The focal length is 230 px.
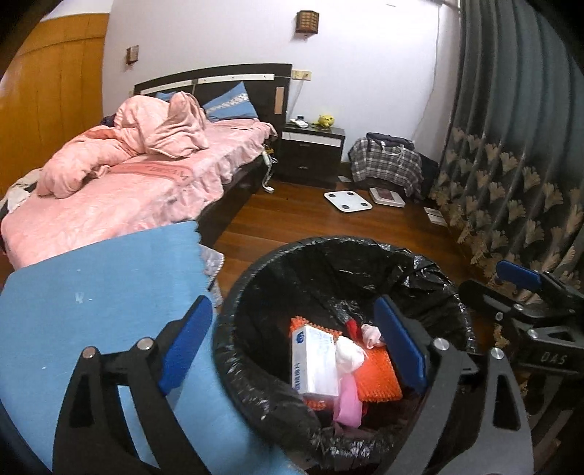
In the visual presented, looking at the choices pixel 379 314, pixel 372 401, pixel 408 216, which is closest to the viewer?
pixel 379 314

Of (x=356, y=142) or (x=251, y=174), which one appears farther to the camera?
(x=356, y=142)

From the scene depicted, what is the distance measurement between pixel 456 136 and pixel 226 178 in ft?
5.666

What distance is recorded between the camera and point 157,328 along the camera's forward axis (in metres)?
0.230

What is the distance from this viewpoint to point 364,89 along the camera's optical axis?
61.77 inches

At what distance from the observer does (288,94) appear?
168.4cm

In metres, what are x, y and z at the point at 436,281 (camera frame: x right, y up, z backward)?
(0.222, -0.063, -0.296)

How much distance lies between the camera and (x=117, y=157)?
0.820 meters

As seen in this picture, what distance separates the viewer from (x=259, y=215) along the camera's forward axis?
4.617 feet

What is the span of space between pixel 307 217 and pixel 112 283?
1.258 m

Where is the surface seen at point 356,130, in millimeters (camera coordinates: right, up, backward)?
(562, 988, -1794)

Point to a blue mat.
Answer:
(91, 292)

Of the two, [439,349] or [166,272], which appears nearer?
[439,349]

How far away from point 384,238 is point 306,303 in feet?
3.640

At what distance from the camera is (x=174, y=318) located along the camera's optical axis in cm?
24.7

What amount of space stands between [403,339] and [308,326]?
23.4 centimetres

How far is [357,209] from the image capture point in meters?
1.558

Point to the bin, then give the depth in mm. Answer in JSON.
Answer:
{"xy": [234, 318], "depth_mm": 236}

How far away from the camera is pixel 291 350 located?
0.953ft

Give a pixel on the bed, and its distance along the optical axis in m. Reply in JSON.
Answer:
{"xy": [120, 197], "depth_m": 0.588}
